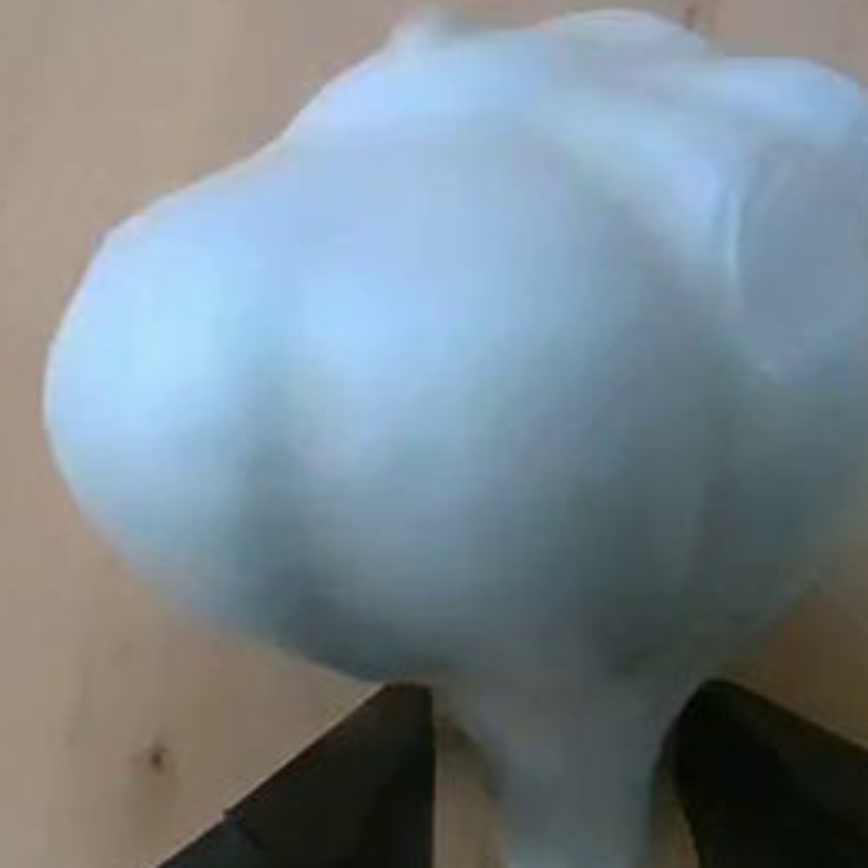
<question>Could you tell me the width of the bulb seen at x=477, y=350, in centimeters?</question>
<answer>5.9 cm</answer>
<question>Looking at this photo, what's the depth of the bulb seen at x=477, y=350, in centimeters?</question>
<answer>7.5 cm</answer>
